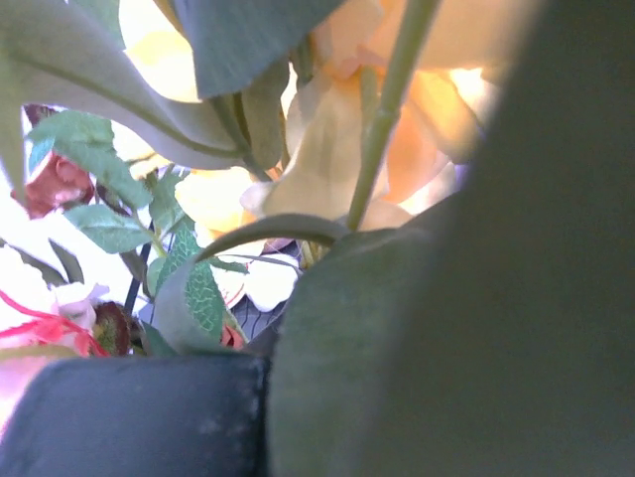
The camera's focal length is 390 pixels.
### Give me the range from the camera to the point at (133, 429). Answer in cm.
The point at (133, 429) sits about 3.1 cm away.

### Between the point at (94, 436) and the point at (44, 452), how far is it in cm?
Roughly 0.4 cm in a straight line.

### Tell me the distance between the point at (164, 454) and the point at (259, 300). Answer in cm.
I get 57.4 cm.

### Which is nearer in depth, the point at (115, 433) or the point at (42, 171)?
The point at (115, 433) is in front.

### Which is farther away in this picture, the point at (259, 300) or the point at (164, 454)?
The point at (259, 300) is the more distant one.

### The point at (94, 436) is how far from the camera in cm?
The depth is 3.1 cm.

